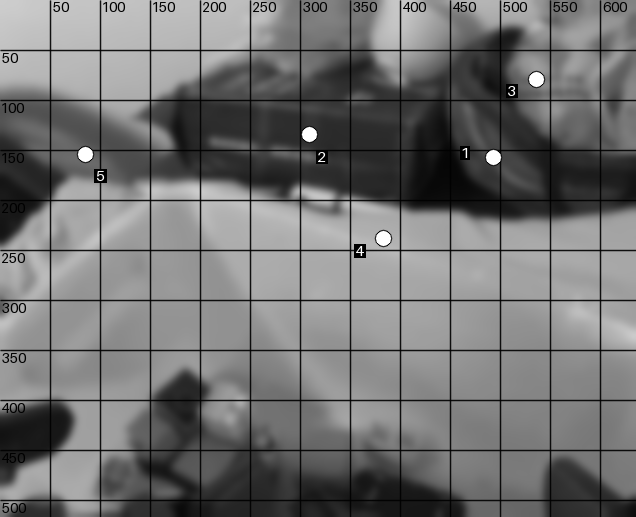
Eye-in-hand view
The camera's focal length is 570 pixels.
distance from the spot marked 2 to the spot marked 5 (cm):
62.6
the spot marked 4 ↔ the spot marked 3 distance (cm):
26.5
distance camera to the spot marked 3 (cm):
42.7
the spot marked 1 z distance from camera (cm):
46.7
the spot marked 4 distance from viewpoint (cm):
25.5
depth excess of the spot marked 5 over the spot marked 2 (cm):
45.5
